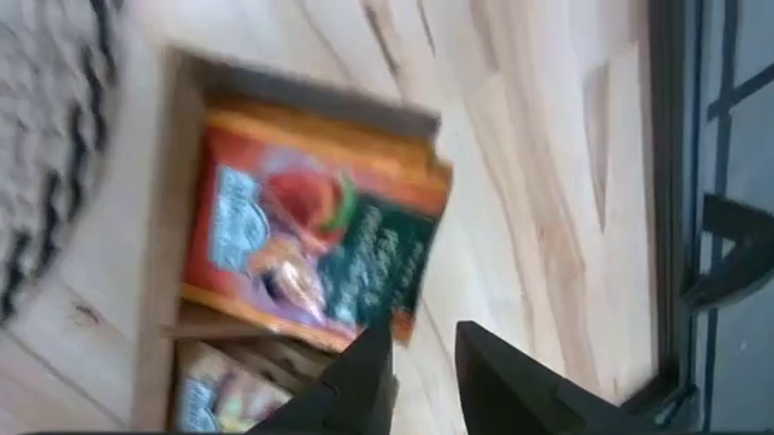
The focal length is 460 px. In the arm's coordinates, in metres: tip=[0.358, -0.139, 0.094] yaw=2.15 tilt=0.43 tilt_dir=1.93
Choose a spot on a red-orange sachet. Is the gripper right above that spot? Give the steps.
Red-orange sachet: at (304, 237)
Spot straight below the gripper: (367, 272)
Offset right in the image ≈ -0.016 m
Offset up in the image ≈ 0.010 m
Image right, in the arm's axes = (cos(yaw), sin(yaw)) = (cos(2.15), sin(2.15)) = (-0.547, 0.837)
Image up, in the arm's axes = (-sin(yaw), cos(yaw)) = (-0.837, -0.547)
Move = offset right × image right + offset up × image up = -0.016 × (-0.547, 0.837) + 0.010 × (-0.837, -0.547) = (0.000, -0.019) m
New position = tip + move = (0.358, -0.139) + (0.000, -0.019) = (0.358, -0.158) m
Distance to move = √(0.000² + (-0.019)²) = 0.019 m
Lined up (within 0.02 m)? 0.019 < 0.02, so yes
